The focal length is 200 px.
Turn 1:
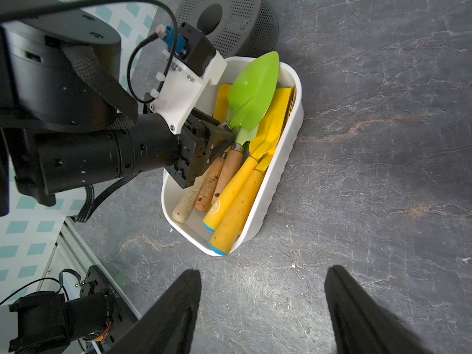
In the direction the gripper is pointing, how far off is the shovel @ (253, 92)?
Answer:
217 mm.
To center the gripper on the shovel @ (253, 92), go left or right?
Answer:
Left.
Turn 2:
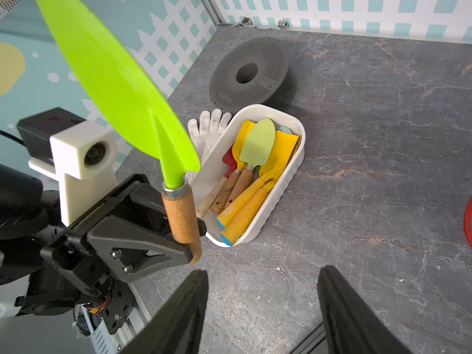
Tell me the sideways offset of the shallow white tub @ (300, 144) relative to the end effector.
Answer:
61 mm right.
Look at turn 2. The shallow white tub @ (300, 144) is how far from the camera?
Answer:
334 mm.
